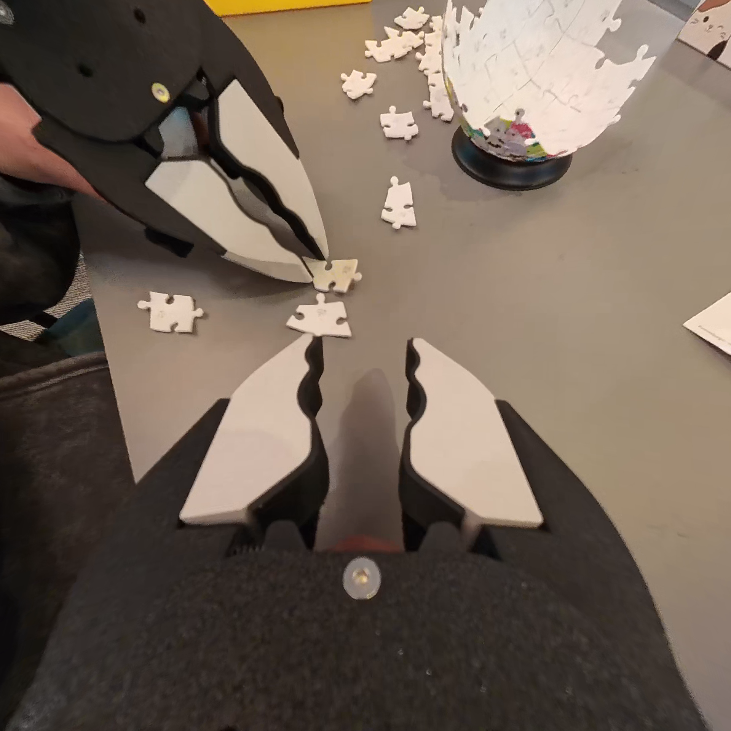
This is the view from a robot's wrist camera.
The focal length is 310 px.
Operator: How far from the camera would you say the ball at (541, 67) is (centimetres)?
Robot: 23.1 centimetres
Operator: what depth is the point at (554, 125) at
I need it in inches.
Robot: 9.1 inches
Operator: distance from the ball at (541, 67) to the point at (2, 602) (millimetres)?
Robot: 486 millimetres
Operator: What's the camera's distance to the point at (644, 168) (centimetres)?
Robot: 23.0 centimetres
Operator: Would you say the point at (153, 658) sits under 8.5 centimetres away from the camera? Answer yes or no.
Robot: yes
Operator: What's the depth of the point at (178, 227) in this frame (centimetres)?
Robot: 14.3 centimetres
